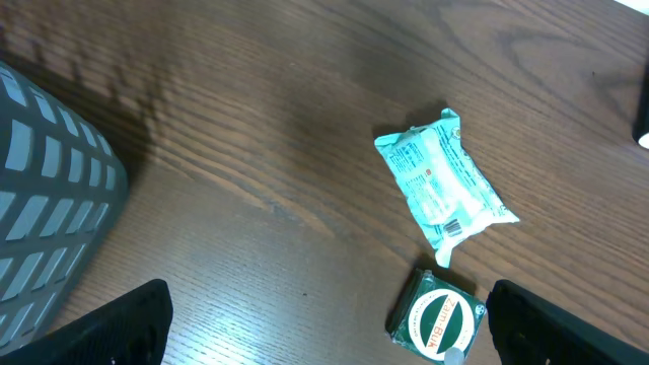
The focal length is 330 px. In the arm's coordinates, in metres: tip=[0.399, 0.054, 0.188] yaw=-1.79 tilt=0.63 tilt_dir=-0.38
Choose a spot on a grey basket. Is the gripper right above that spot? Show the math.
Grey basket: pixel (64, 189)
Spot straight below the gripper: (298, 258)
Error right in the image ≈ -0.133 m
Error up in the image ≈ 0.042 m
Image right, in the arm's axes = (cos(yaw), sin(yaw)) = (cos(-1.79), sin(-1.79)) = (-0.217, -0.976)
Image up, in the arm's axes = (-sin(yaw), cos(yaw)) = (0.976, -0.217)
Move = error right * image right + error up * image up = -0.133 * (-0.217, -0.976) + 0.042 * (0.976, -0.217) = (0.070, 0.121) m
Goal = tip + move = (0.399, 0.054) + (0.070, 0.121) = (0.469, 0.175) m
Distance to move = sqrt(0.070^2 + 0.121^2) = 0.140 m
Lined up (within 0.02 m)? 0.140 >= 0.02, so no
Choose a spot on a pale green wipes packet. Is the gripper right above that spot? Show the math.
Pale green wipes packet: pixel (456, 206)
Spot straight below the gripper: (298, 258)
Error right in the image ≈ 0.128 m
Error up in the image ≈ 0.045 m
Image right, in the arm's axes = (cos(yaw), sin(yaw)) = (cos(-1.79), sin(-1.79)) = (-0.217, -0.976)
Image up, in the arm's axes = (-sin(yaw), cos(yaw)) = (0.976, -0.217)
Move = error right * image right + error up * image up = 0.128 * (-0.217, -0.976) + 0.045 * (0.976, -0.217) = (0.016, -0.135) m
Goal = tip + move = (0.399, 0.054) + (0.016, -0.135) = (0.415, -0.081) m
Distance to move = sqrt(0.016^2 + (-0.135)^2) = 0.136 m
Lined up (within 0.02 m)? 0.136 >= 0.02, so no
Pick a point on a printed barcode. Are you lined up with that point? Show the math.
Printed barcode: pixel (451, 228)
Spot straight below the gripper: (298, 258)
Error right in the image ≈ 0.125 m
Error up in the image ≈ 0.027 m
Image right, in the arm's axes = (cos(yaw), sin(yaw)) = (cos(-1.79), sin(-1.79)) = (-0.217, -0.976)
Image up, in the arm's axes = (-sin(yaw), cos(yaw)) = (0.976, -0.217)
Move = error right * image right + error up * image up = 0.125 * (-0.217, -0.976) + 0.027 * (0.976, -0.217) = (-0.001, -0.128) m
Goal = tip + move = (0.399, 0.054) + (-0.001, -0.128) = (0.398, -0.074) m
Distance to move = sqrt((-0.001)^2 + (-0.128)^2) = 0.128 m
Lined up (within 0.02 m)? 0.128 >= 0.02, so no
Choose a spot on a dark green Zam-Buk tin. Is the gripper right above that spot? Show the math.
Dark green Zam-Buk tin: pixel (433, 323)
Spot straight below the gripper: (298, 258)
Error right in the image ≈ 0.110 m
Error up in the image ≈ -0.050 m
Image right, in the arm's axes = (cos(yaw), sin(yaw)) = (cos(-1.79), sin(-1.79)) = (-0.217, -0.976)
Image up, in the arm's axes = (-sin(yaw), cos(yaw)) = (0.976, -0.217)
Move = error right * image right + error up * image up = 0.110 * (-0.217, -0.976) + (-0.050) * (0.976, -0.217) = (-0.073, -0.097) m
Goal = tip + move = (0.399, 0.054) + (-0.073, -0.097) = (0.326, -0.043) m
Distance to move = sqrt((-0.073)^2 + (-0.097)^2) = 0.121 m
Lined up (within 0.02 m)? 0.121 >= 0.02, so no
